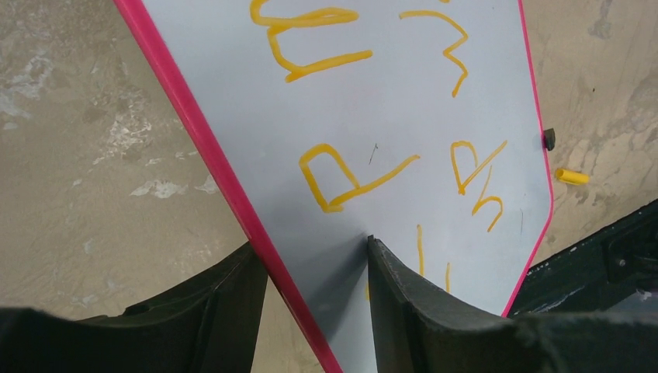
1. The surface at (x=237, y=17) is how far from the surface at (x=345, y=314)? [mm]
122 mm.
2. How far is the surface at (x=178, y=225) from me, looking through this camera? [mm]
278 mm.
3. I'm trying to figure out if the surface at (x=611, y=277) or the surface at (x=334, y=144) is closer to the camera. Which?
The surface at (x=334, y=144).
4. What is the distance between the camera and the surface at (x=237, y=17)? [mm]
113 mm.
5. In three-dimensional space, how far apart are the surface at (x=84, y=62) and the surface at (x=611, y=277)? [mm]
630 mm.
6. Need to know if the surface at (x=345, y=314) is further from the camera than the surface at (x=392, y=298). Return a boolean.
True
7. does the surface at (x=84, y=62) exceed 400 mm in distance from the camera
Return a boolean.
False
8. How far is the surface at (x=178, y=225) away from the surface at (x=334, y=144)? [mm]
196 mm.
